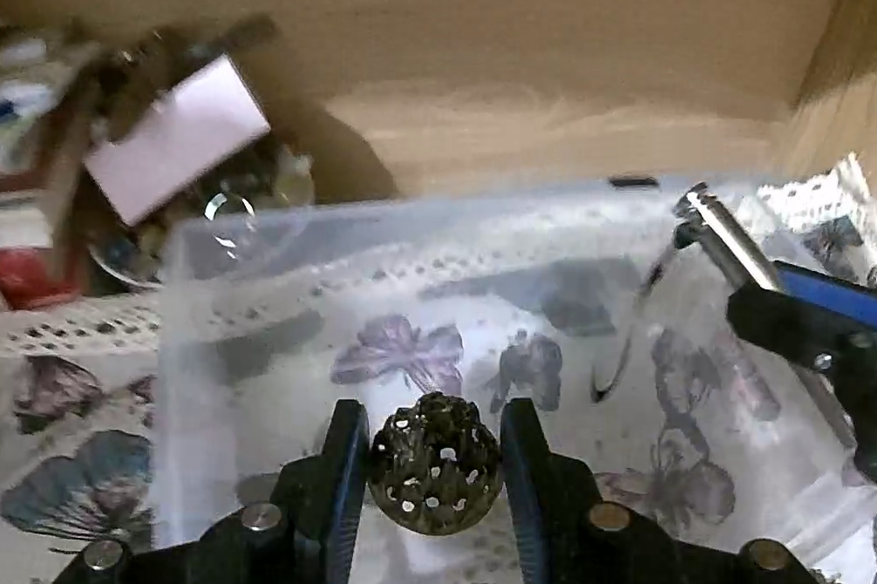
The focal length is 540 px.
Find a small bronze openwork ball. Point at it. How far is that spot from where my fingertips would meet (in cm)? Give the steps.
Where the fingertips would meet: at (435, 421), depth ≈ 13.1 cm
Small bronze openwork ball: at (435, 464), depth ≈ 10.7 cm
Ahead = object depth − fingertip depth = 10.7 − 13.1 = -2.4 cm
Right of the fingertips ≈ 0.0 cm
Down from the fingertips ≈ 0.3 cm
Straight-line distance = √(ahead² + right² + down²) = √((-2.4)² + 0.0² + 0.3²) = 2.4 cm
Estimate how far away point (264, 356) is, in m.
0.221
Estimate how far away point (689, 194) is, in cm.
16.4
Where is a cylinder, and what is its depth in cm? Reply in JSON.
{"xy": [717, 224], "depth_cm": 15.7}
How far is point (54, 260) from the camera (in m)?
0.165
